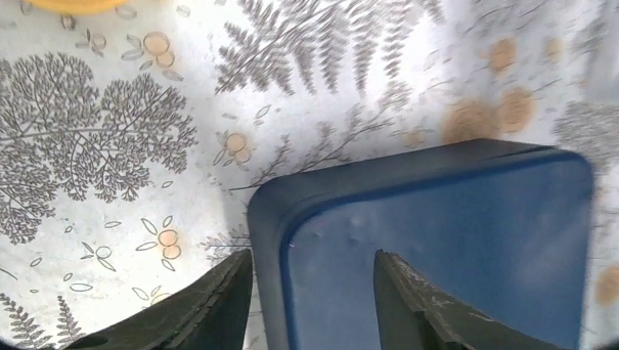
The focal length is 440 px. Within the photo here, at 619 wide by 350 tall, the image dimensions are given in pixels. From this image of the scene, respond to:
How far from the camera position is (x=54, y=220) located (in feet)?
0.689

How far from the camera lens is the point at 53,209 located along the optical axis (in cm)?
20.9

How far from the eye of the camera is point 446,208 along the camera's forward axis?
21.0 centimetres

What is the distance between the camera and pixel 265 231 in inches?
8.25

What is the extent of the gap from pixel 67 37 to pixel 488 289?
0.788 feet

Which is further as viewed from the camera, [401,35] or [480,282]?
[401,35]

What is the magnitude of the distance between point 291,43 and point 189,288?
0.542 feet

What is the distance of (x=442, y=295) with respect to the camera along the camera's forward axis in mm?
98

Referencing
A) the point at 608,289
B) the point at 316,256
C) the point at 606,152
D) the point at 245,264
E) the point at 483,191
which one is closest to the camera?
the point at 245,264

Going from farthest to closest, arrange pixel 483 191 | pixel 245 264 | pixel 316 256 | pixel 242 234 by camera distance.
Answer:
pixel 242 234, pixel 483 191, pixel 316 256, pixel 245 264

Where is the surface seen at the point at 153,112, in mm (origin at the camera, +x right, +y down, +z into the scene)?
(-76, -30, 219)

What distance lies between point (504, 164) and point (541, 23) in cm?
13.4

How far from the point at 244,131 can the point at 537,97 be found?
0.683ft

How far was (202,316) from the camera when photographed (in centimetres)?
8.6

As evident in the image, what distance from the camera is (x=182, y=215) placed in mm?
231

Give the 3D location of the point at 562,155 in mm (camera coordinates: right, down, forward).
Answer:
(137, -11, 234)

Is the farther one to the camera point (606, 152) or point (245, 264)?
point (606, 152)

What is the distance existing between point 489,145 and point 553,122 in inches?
3.35

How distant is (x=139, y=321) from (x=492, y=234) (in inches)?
7.51

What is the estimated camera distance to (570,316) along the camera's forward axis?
0.261 meters

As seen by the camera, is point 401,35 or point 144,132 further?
point 401,35

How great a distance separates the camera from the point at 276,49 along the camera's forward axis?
23.5cm

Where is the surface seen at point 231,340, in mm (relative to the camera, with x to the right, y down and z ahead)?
(-20, 42, 109)
